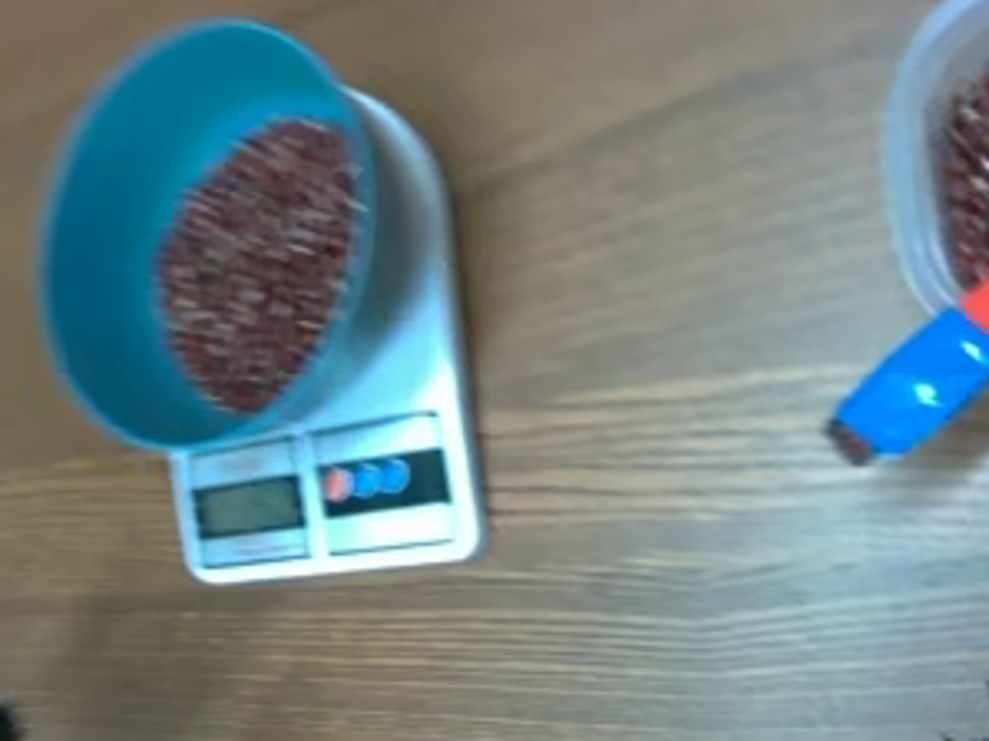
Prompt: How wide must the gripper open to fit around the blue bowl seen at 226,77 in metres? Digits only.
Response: 0.141

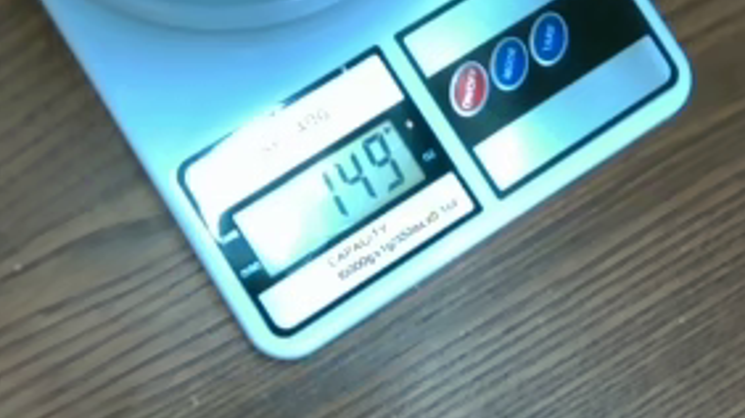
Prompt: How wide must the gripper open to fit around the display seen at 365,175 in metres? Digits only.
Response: 0.021

